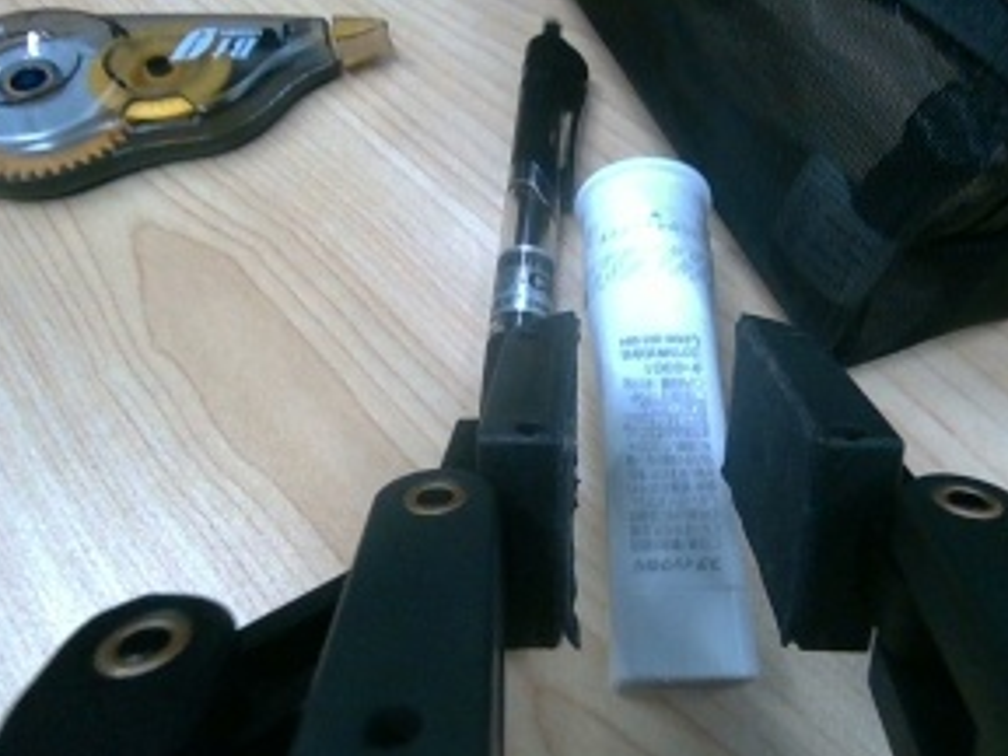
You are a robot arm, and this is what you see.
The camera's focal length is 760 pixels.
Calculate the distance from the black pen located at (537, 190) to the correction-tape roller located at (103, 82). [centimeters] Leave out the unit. 10.1
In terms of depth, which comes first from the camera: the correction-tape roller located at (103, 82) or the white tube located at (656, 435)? white tube
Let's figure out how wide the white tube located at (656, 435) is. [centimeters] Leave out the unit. 1.6
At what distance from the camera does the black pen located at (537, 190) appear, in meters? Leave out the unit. 0.157
